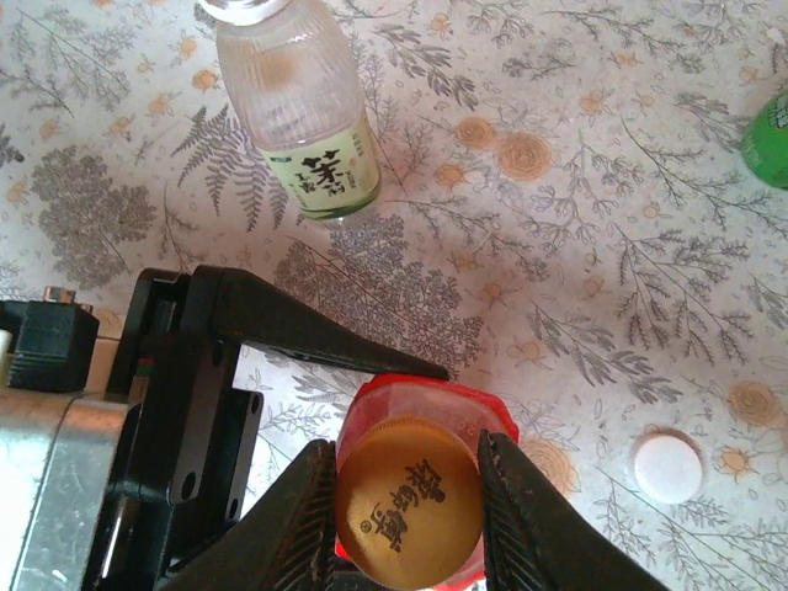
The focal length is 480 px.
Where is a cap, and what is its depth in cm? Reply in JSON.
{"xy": [409, 483], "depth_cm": 8.9}
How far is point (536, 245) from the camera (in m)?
0.334
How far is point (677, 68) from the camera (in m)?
0.358
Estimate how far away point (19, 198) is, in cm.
38.1
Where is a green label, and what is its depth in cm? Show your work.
Position in the image: (333, 175)
Edge pixels: (286, 188), (374, 157)
Size in pixels = sqrt((374 - 286)^2 + (188 - 157)^2) = 93 px
True size: about 5.3 cm
Depth = focal length * true size / size in pixels = 480 * 5.3 / 93 = 27.4 cm
